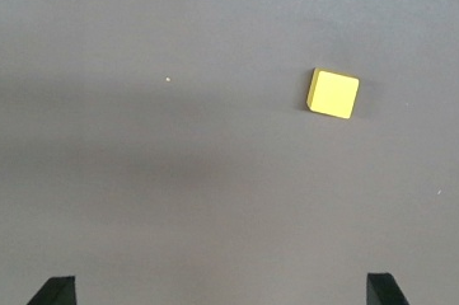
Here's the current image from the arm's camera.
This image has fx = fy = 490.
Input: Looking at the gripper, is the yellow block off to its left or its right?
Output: Right
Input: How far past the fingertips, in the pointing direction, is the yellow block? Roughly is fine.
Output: 43 cm
